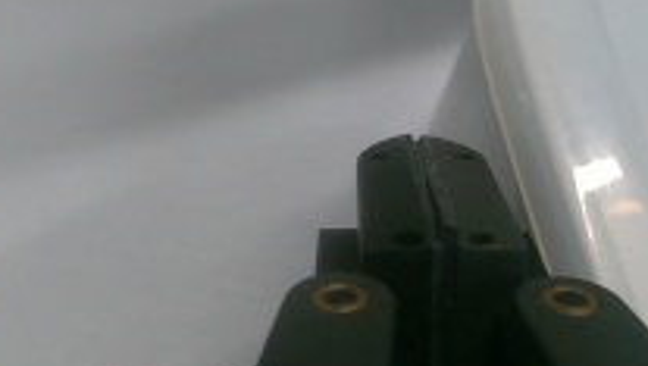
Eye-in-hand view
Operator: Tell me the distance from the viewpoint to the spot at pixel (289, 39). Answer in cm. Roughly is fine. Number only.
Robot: 15
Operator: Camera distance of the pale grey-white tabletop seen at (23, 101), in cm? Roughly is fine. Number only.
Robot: 14
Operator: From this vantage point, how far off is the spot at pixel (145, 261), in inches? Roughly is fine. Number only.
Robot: 5
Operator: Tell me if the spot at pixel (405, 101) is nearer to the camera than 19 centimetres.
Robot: Yes.
